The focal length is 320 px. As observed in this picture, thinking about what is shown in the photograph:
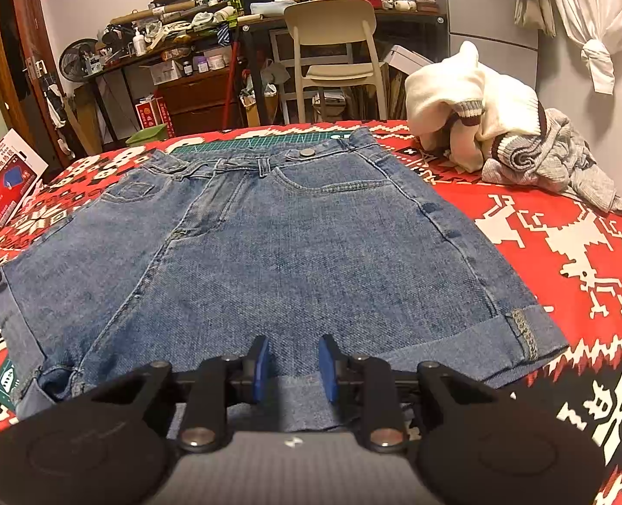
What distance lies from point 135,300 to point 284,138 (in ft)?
1.06

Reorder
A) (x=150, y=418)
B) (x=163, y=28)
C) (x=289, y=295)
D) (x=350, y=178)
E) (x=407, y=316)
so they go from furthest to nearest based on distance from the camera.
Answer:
(x=163, y=28) → (x=350, y=178) → (x=289, y=295) → (x=407, y=316) → (x=150, y=418)

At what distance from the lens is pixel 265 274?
0.712 ft

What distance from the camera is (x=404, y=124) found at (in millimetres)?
459

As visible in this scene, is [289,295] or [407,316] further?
[289,295]

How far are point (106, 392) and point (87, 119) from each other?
9.404 ft

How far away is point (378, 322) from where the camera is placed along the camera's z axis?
0.18 metres

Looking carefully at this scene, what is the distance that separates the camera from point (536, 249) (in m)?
0.22

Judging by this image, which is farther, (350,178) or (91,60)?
(91,60)

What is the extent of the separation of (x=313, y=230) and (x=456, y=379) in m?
0.18

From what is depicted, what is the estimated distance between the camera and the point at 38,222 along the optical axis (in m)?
0.37

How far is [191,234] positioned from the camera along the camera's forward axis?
0.863 feet

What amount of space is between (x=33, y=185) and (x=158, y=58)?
1.04m

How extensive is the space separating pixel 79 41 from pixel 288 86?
67.56 inches

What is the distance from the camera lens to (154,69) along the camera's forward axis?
1.55 metres

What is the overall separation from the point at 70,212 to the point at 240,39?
1469mm

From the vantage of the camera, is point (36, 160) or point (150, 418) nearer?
point (150, 418)

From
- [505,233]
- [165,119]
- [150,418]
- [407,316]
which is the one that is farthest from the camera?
[165,119]

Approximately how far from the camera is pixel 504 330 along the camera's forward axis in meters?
0.16

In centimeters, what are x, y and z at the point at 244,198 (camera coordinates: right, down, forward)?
(-6.2, -5.2, 29.7)

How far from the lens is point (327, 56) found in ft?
5.36

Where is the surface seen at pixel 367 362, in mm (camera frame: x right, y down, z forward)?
(18, 33, 93)

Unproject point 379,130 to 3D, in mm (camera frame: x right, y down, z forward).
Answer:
(103, -181, 446)
